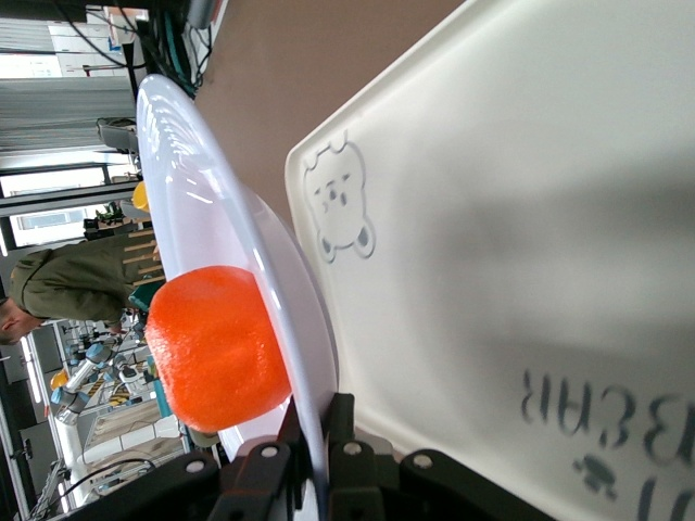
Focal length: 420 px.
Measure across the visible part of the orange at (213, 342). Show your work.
True span ≈ 6.6 cm
Edge pixels: (187, 272), (242, 422)
Span in pixels = sqrt((242 - 187)^2 + (422 - 272)^2) = 160 px
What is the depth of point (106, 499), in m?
0.097
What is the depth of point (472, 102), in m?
0.211
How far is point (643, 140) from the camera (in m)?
0.148
